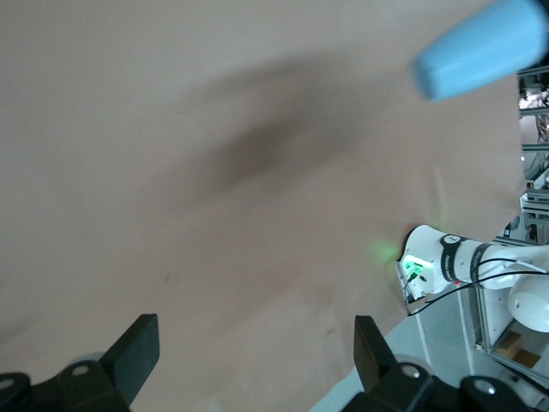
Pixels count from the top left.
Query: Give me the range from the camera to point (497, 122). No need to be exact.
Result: 116 cm.
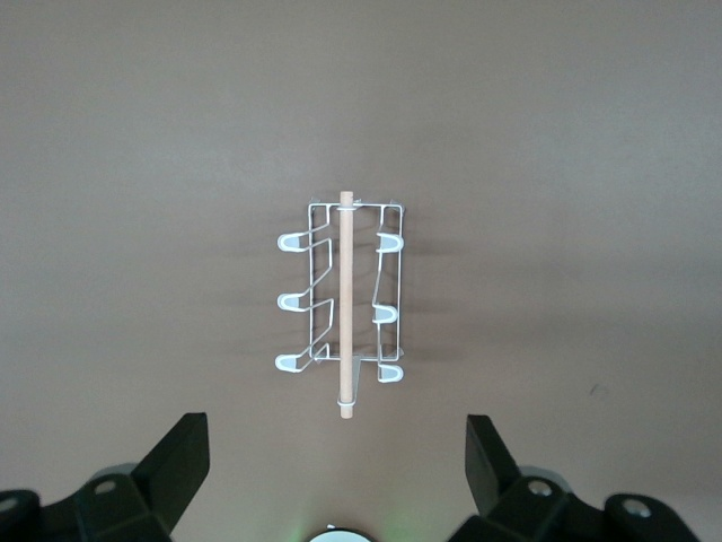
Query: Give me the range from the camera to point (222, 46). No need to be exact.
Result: 60 cm.
